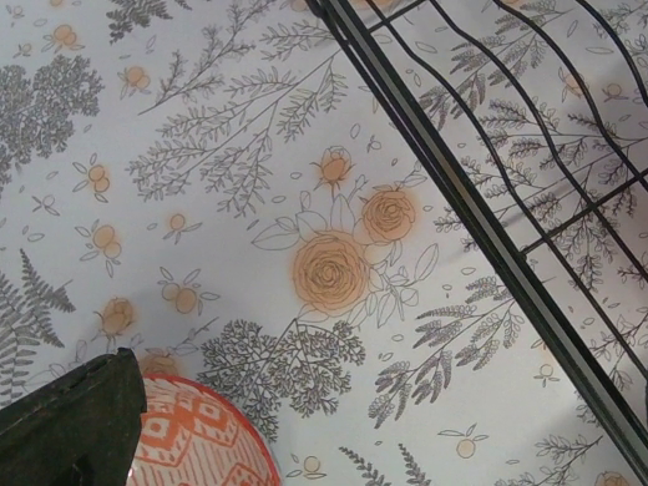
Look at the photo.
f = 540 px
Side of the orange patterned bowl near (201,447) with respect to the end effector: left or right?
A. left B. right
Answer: A. left
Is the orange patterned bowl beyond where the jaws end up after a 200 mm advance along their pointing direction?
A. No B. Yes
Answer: A. No
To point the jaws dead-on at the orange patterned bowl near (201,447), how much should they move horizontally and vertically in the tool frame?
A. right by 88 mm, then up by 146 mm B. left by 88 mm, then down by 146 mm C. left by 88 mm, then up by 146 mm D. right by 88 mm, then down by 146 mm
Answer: B. left by 88 mm, then down by 146 mm
